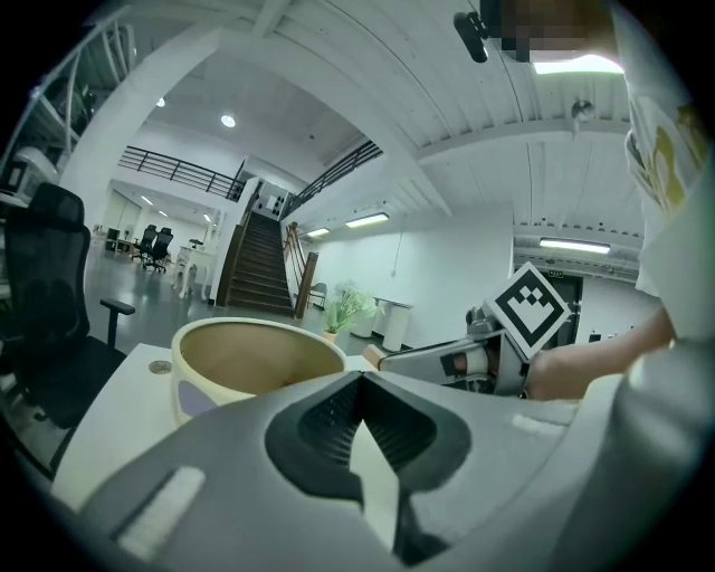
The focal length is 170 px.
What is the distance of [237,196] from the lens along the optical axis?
4319 mm

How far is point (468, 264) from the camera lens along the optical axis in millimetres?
2220

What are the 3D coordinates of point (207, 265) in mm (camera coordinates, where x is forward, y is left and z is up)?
(2030, 2304, 348)

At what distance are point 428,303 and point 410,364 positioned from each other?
258.8 cm

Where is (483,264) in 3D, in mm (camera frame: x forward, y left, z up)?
(2083, -1768, 344)

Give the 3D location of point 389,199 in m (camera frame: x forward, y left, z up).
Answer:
(2.814, -0.540, 1.609)

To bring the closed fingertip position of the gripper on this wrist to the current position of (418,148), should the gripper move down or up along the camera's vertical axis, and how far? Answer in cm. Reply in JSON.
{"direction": "up", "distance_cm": 171.6}

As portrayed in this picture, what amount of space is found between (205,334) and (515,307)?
1.017 ft

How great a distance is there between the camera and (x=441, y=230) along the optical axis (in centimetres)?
258.5

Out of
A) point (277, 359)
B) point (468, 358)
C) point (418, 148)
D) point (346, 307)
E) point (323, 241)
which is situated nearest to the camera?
point (468, 358)

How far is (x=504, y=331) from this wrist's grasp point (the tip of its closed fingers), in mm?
112

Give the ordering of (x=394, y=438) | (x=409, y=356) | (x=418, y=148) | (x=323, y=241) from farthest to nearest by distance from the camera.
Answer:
1. (x=323, y=241)
2. (x=418, y=148)
3. (x=409, y=356)
4. (x=394, y=438)

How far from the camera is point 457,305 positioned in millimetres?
2223

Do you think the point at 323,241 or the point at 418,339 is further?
the point at 323,241

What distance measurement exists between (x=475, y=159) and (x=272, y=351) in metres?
2.537

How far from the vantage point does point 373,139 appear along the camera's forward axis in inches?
56.41

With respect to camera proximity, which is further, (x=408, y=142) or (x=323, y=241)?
(x=323, y=241)

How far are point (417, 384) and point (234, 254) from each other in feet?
9.607

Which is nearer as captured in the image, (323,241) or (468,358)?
(468,358)

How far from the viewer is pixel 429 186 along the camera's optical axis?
76.94 inches

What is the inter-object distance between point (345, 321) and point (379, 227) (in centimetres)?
336.8

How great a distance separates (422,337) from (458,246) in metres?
1.533

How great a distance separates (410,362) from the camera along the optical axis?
152mm

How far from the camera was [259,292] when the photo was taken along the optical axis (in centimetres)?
280.8

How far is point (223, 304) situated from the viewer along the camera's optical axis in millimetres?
2140

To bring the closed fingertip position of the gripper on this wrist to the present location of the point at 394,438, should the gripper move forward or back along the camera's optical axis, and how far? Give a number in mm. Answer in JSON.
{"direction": "back", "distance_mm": 40}

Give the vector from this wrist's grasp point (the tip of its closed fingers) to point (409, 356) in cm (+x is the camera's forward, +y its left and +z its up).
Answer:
(4.5, -4.1, -1.4)
